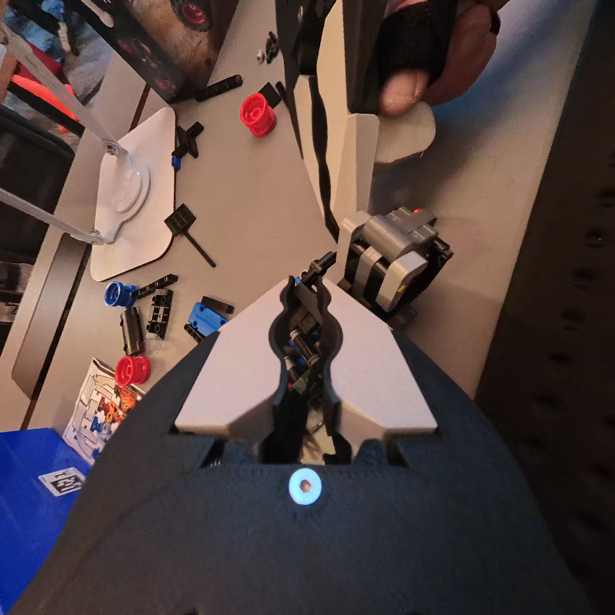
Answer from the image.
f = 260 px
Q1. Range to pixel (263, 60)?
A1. Approx. 29.1 cm

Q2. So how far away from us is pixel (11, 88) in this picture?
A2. Approx. 125.5 cm

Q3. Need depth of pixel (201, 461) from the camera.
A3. Approx. 5.7 cm

